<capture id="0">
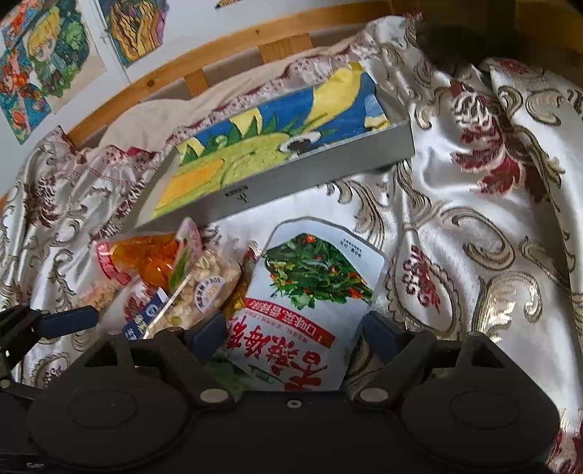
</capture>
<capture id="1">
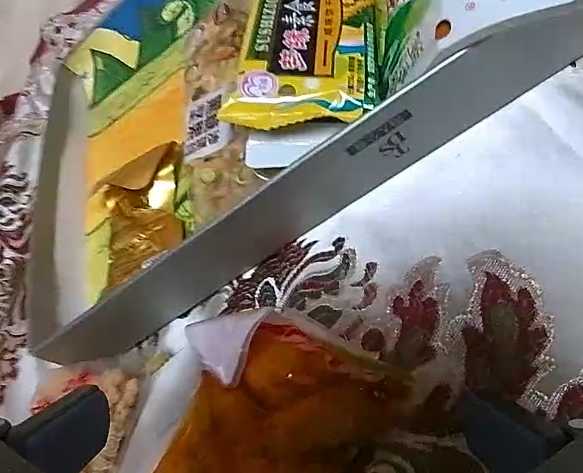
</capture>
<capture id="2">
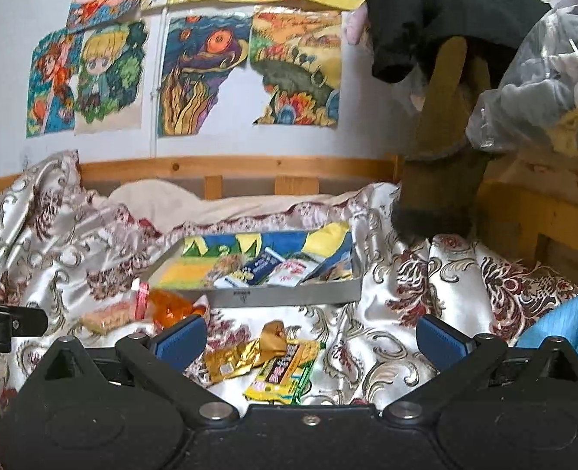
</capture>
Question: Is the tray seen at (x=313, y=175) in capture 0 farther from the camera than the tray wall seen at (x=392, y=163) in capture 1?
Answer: yes

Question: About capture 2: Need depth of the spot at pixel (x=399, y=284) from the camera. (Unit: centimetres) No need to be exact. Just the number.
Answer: 44

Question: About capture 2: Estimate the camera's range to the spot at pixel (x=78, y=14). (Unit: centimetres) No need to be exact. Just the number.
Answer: 73

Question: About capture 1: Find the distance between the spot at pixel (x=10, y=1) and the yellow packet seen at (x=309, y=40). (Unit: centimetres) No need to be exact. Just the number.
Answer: 40

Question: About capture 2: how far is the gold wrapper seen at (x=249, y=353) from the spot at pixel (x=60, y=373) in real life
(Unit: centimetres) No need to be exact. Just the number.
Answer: 29

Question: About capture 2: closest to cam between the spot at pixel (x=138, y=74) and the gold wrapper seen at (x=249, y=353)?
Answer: gold wrapper seen at (x=249, y=353)

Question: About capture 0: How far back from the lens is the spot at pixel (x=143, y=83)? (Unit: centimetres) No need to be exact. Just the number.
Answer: 50

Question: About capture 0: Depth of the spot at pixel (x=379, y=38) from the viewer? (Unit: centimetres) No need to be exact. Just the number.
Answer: 33

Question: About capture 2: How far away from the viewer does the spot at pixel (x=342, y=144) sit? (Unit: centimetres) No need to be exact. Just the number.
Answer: 89

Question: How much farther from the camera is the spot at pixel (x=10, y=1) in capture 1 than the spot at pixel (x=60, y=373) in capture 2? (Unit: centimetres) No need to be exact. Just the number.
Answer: 38

